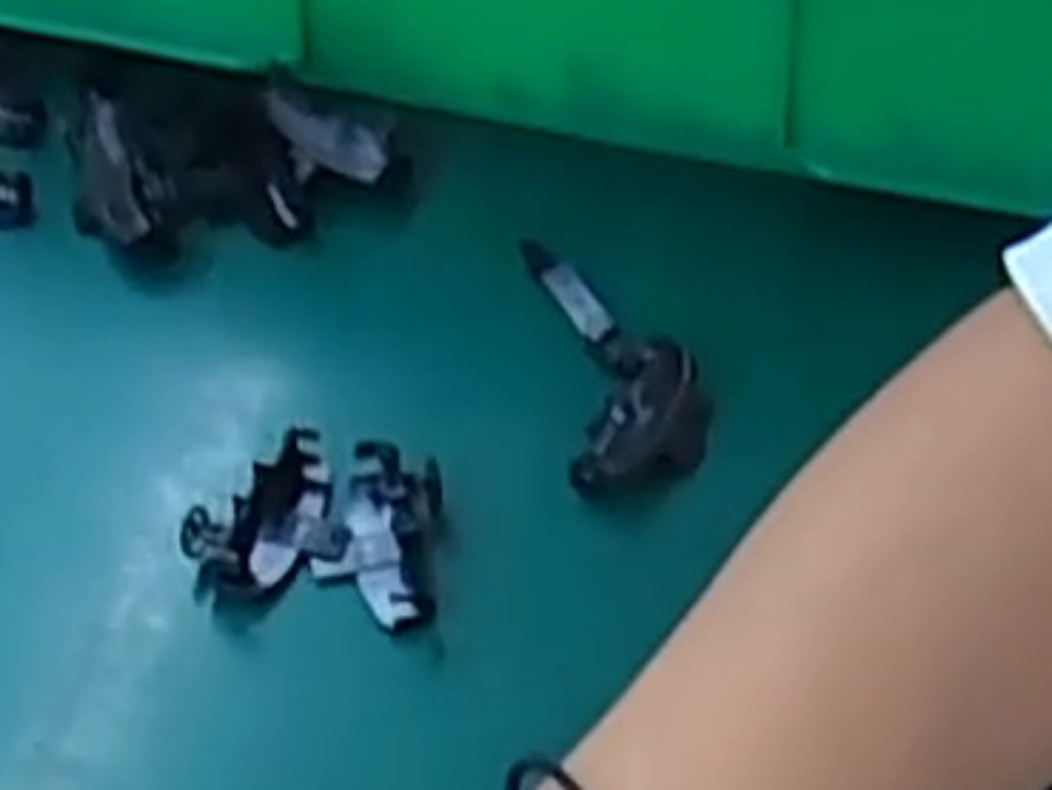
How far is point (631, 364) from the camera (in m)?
0.413
